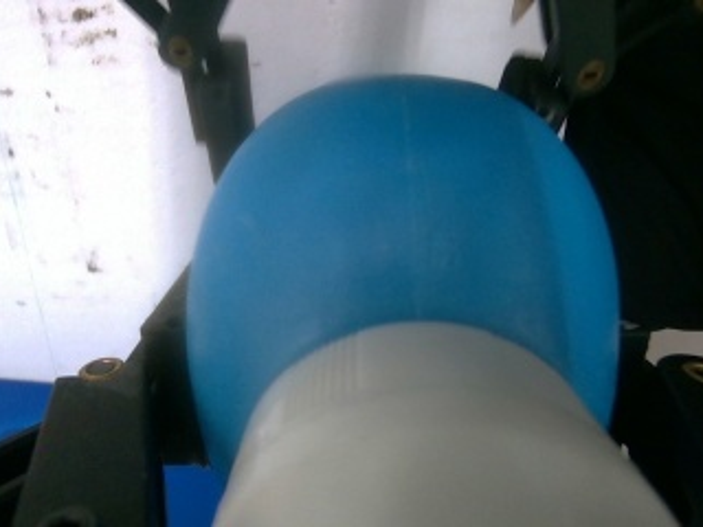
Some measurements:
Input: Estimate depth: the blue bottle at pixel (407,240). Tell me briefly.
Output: Looks like 3.0 in.
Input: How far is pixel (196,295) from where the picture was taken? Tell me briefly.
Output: Its depth is about 3.5 in.
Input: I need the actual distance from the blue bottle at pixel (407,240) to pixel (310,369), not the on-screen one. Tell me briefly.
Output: Straight line: 1.0 in.
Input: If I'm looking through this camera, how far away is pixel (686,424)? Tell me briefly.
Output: It's roughly 2.9 in from the lens.
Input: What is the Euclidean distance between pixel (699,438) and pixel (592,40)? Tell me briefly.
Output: roughly 3.0 in
